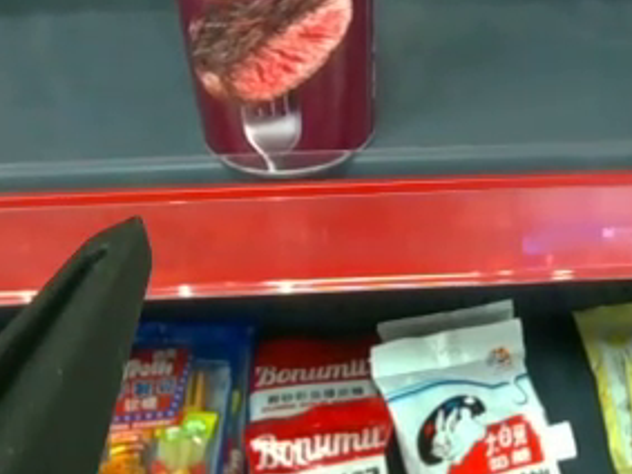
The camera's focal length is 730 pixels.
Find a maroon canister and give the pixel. [271, 12]
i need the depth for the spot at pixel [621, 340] About 27 in
